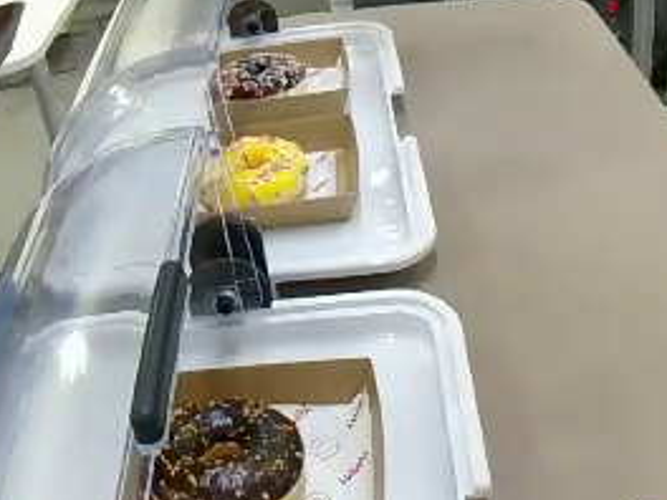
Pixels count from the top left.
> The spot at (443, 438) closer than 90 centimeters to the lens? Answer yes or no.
yes
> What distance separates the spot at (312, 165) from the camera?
approx. 80.0 centimeters
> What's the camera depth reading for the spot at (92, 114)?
approx. 59.4 centimeters
